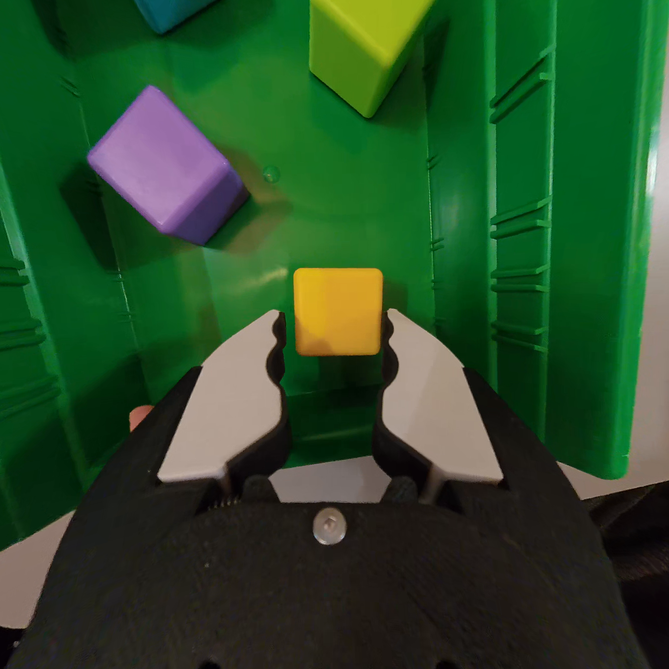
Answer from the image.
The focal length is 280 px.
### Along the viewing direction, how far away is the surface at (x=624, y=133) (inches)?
3.0

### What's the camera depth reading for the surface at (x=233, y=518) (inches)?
2.0

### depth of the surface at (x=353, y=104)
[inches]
5.9

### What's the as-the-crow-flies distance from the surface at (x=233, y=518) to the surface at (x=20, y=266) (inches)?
5.1

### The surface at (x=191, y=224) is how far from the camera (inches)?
5.0

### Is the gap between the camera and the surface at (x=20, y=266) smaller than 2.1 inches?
No

